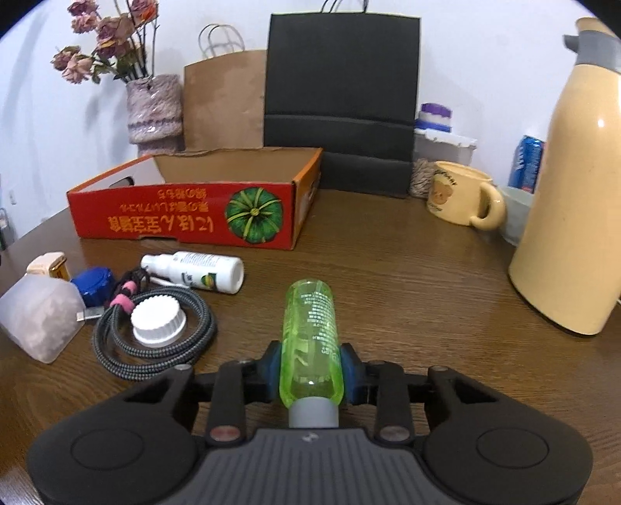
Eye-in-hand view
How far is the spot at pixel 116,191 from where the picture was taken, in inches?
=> 10.5
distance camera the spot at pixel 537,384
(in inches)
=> 6.0
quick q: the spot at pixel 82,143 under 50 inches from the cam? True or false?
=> true
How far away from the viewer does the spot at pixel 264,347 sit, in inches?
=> 7.2
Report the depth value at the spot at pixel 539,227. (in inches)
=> 8.2
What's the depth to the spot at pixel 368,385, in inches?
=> 3.7
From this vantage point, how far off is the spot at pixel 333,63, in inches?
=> 14.4
